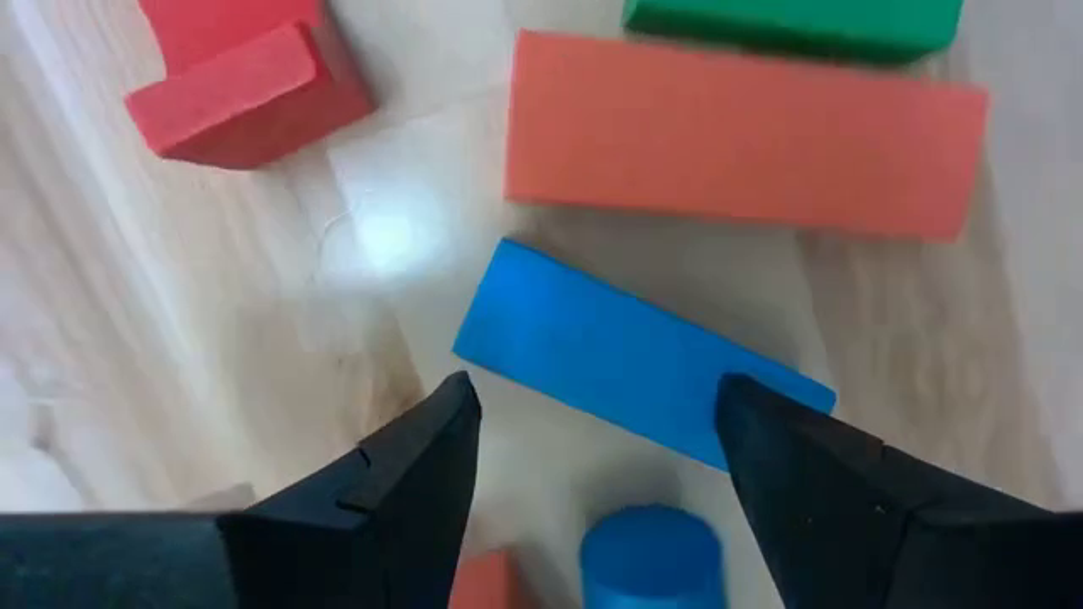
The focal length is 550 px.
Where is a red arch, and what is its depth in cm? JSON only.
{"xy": [237, 76], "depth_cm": 7.7}
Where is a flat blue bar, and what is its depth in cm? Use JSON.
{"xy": [635, 354], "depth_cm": 9.9}
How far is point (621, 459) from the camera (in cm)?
11.3
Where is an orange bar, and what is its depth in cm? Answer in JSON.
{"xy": [743, 131], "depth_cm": 8.7}
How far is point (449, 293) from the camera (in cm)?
10.4
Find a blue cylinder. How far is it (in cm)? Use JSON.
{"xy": [652, 559], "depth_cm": 10.2}
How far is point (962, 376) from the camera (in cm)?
11.5
